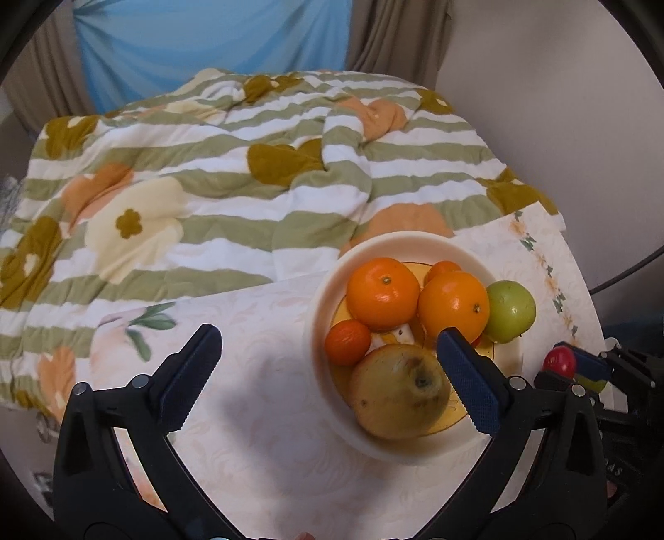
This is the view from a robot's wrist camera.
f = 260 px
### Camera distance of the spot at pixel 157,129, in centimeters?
51.5 cm

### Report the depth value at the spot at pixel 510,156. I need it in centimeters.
76.0 cm

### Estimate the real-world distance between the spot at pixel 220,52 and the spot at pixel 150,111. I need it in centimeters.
60.1 cm

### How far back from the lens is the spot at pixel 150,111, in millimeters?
533 mm

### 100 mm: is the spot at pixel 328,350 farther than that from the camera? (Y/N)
Y

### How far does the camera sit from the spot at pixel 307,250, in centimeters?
40.8 cm

